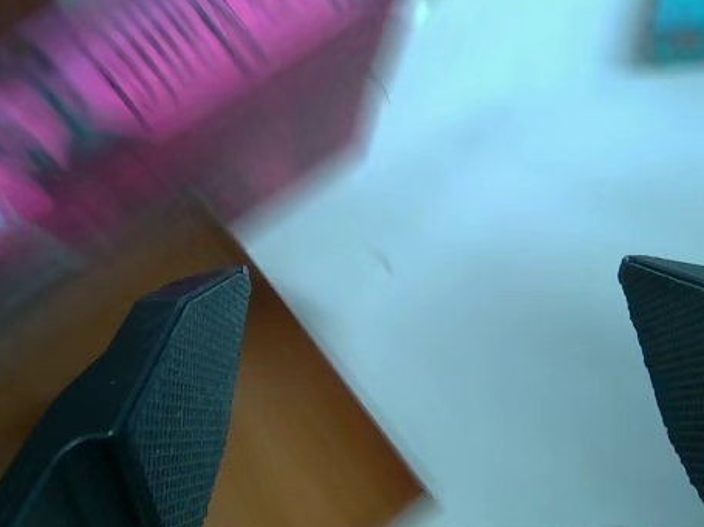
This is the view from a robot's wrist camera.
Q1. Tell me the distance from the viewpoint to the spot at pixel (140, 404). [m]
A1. about 0.066 m

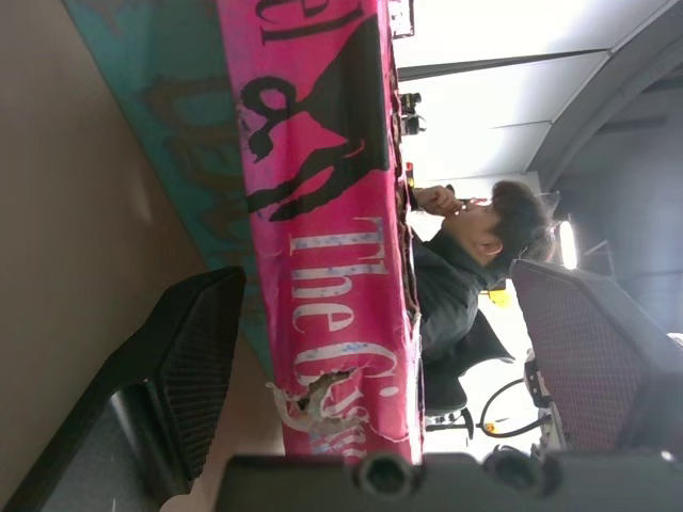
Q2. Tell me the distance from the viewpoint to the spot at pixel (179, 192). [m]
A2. about 0.110 m

